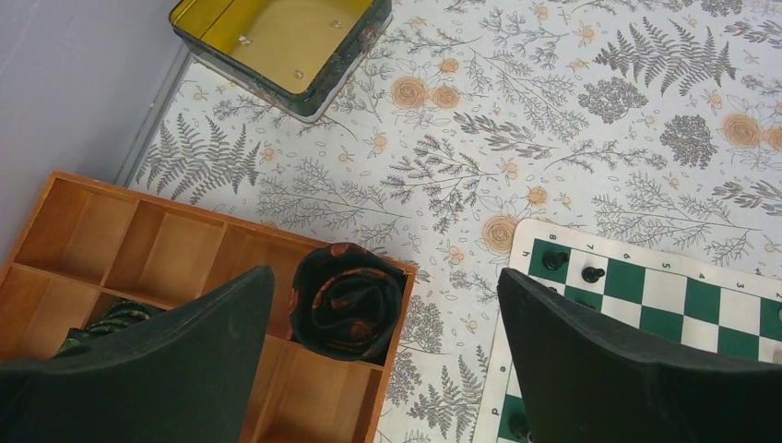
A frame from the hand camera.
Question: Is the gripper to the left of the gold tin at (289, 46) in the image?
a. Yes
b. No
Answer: b.

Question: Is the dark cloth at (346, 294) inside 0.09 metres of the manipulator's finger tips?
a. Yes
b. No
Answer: b.

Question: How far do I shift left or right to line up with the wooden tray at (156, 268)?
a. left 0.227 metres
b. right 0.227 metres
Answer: a.

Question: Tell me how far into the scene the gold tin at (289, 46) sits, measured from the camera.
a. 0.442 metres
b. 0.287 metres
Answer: a.

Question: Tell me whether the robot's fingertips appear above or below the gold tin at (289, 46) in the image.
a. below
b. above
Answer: a.

